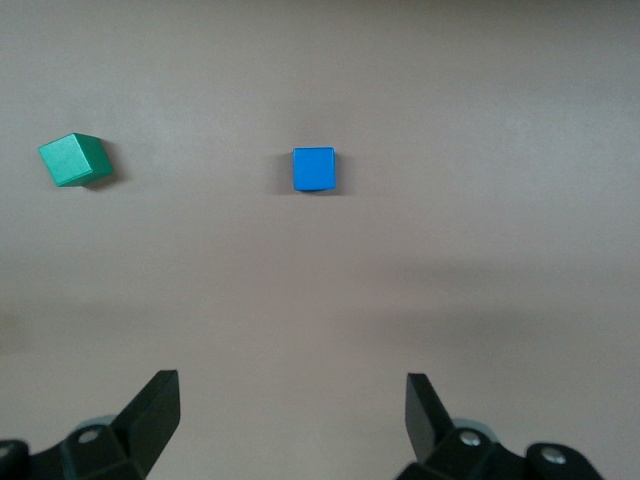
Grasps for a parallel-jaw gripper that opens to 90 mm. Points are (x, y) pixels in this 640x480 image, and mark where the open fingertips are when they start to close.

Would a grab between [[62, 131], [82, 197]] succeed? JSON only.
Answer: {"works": true}

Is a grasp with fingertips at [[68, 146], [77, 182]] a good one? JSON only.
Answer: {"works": false, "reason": "too_narrow"}

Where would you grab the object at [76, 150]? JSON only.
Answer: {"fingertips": [[77, 193], [87, 129]]}

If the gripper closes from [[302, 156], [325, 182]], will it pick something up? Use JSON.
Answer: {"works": false, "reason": "too_narrow"}

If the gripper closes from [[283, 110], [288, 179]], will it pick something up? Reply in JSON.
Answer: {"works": false, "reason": "finger_hits_object"}

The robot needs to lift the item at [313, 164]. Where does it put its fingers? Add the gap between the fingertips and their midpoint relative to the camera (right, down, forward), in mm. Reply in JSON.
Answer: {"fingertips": [[285, 169], [341, 169]], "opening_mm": 71, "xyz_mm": [-11, -91, 491]}

